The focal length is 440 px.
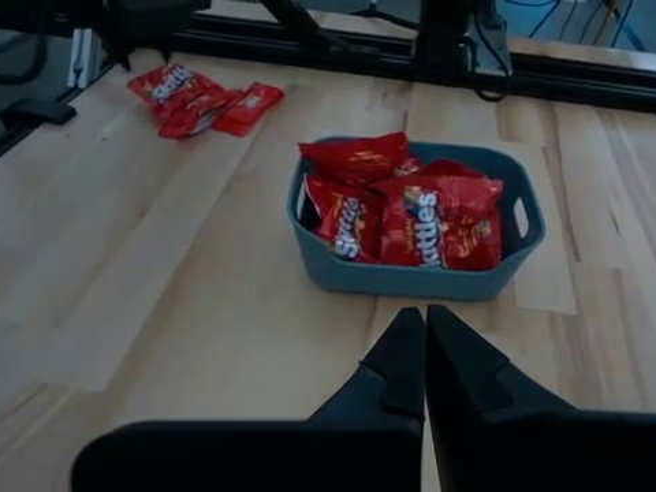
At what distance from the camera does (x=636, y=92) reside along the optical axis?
46.5cm

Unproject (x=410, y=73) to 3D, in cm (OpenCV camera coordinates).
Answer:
(9.6, -19.8, 50.1)

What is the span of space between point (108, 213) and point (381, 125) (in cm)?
25.6

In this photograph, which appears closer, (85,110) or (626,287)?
(626,287)

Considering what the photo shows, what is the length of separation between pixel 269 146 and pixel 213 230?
114 mm

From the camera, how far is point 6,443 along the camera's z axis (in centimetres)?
23.4

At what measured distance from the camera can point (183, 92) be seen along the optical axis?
44.4 cm

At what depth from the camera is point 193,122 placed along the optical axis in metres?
0.421

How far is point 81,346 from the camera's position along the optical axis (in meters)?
0.272

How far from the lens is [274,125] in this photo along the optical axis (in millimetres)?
439

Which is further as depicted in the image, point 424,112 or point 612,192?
point 424,112

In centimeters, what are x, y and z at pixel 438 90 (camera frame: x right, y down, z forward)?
(12.5, -17.6, 49.3)

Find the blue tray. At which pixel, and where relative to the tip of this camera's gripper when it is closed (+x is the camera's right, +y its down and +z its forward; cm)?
(336, 267), offset (-1.5, -0.6, 16.8)

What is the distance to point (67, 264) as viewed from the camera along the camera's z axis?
316 millimetres

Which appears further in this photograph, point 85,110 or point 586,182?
point 85,110

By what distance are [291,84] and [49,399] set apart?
378 mm

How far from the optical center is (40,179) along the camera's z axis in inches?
14.93

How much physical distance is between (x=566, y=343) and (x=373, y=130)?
265 millimetres
